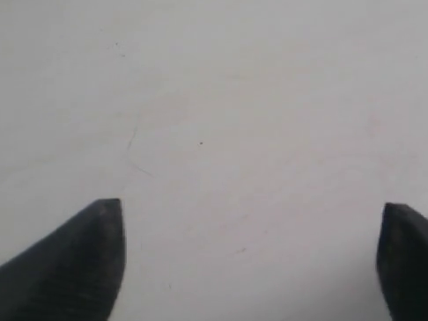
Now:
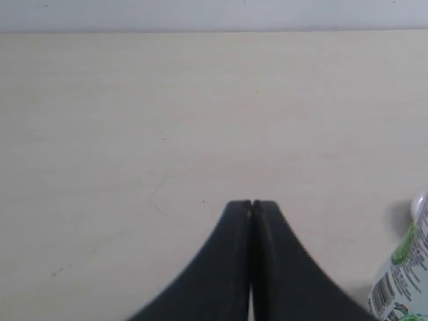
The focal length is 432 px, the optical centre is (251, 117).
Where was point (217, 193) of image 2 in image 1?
[217, 123]
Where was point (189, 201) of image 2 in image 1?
[181, 145]
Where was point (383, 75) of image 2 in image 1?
out of view
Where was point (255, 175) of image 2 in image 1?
[263, 83]
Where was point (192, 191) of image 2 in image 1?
[181, 128]
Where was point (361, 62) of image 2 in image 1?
out of view
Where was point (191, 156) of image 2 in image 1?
[168, 72]
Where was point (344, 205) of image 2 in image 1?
[393, 102]
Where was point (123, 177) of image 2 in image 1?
[79, 127]
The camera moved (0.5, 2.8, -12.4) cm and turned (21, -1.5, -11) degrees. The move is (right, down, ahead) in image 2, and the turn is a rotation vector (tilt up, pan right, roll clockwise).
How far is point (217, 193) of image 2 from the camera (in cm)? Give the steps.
Same point in image 1: (217, 123)
Lens distortion: small
Without the rotation = (217, 123) rotated by (-21, 1.5, 11) degrees = (210, 282)
Shift in y = 282 - 193 = 89 px
Pixels from centre = 282 - 117 = 165 px
Depth = (focal length · move down - pixels from centre · move ahead) / shift = (432 · 2.8 - 165 · (-12.4)) / 89 = (1209.6 - (-2046)) / 89 = 3255.6 / 89 = 36.6 cm
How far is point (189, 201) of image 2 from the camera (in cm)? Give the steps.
Same point in image 1: (181, 145)
Lens distortion: small
Without the rotation = (181, 145) rotated by (-21, 1.5, 11) degrees = (166, 299)
Shift in y = 299 - 201 = 98 px
Pixels from centre = 299 - 117 = 182 px
Depth = (focal length · move down - pixels from centre · move ahead) / shift = (432 · 2.8 - 182 · (-12.4)) / 98 = (1209.6 - (-2256.8)) / 98 = 3466.4 / 98 = 35.4 cm
